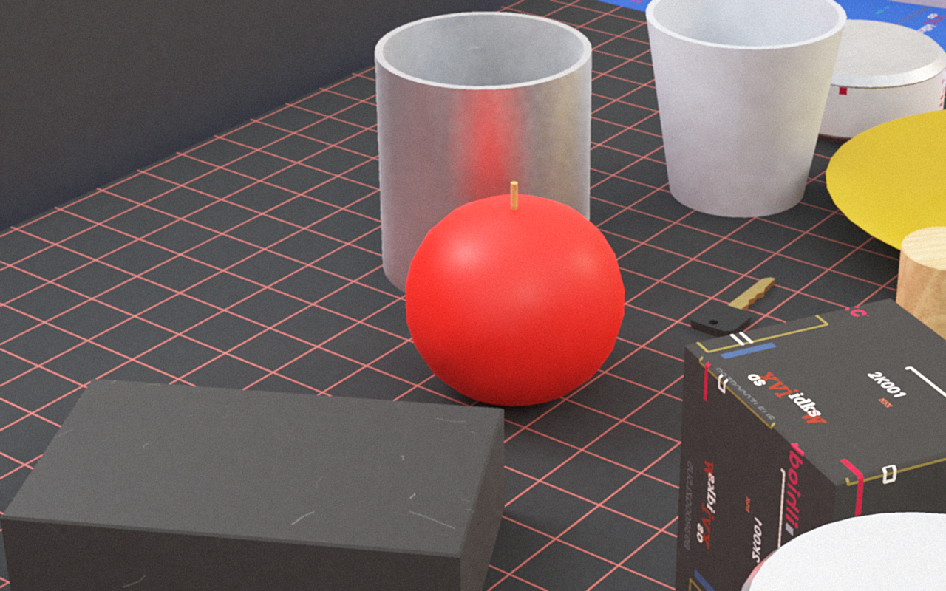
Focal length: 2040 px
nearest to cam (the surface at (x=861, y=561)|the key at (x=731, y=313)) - the surface at (x=861, y=561)
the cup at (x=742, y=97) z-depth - 0.869 meters
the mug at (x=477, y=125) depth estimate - 0.793 meters
